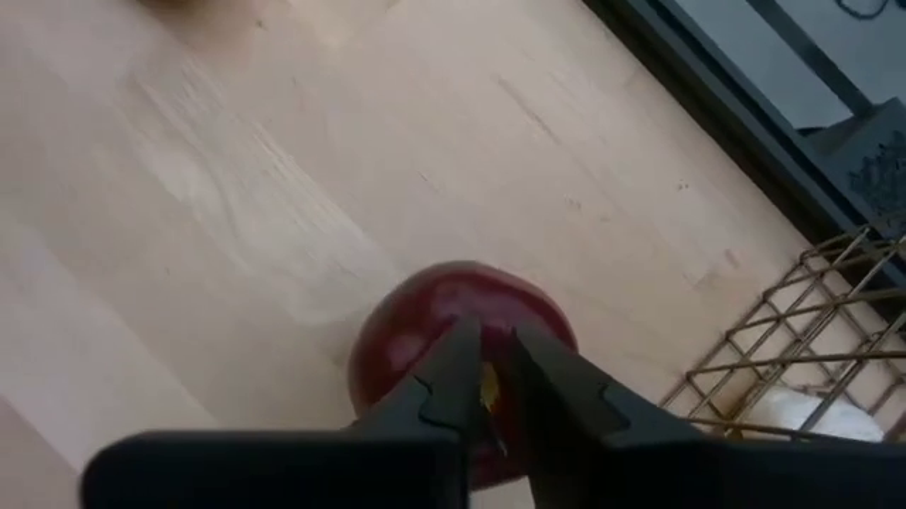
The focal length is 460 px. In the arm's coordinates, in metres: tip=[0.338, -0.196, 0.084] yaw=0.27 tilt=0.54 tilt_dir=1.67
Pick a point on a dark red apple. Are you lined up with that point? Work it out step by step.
Dark red apple: pixel (460, 289)
Going straight down, the gripper lands at: (460, 335)
Gap right in the picture ≈ -0.008 m
Gap up in the picture ≈ 0.012 m
Picture right, in the arm's axes = (cos(yaw), sin(yaw)) = (cos(0.27), sin(0.27)) = (0.964, 0.267)
Picture up, in the arm's axes = (-sin(yaw), cos(yaw)) = (-0.267, 0.964)
Move = gap right × picture right + gap up × picture up = -0.008 × (0.964, 0.267) + 0.012 × (-0.267, 0.964) = (-0.011, 0.009) m
New position = tip + move = (0.338, -0.196) + (-0.011, 0.009) = (0.327, -0.187) m
Distance to move = √((-0.011)² + 0.009²) = 0.014 m
Lined up (within 0.02 m)? 0.014 < 0.02, so yes
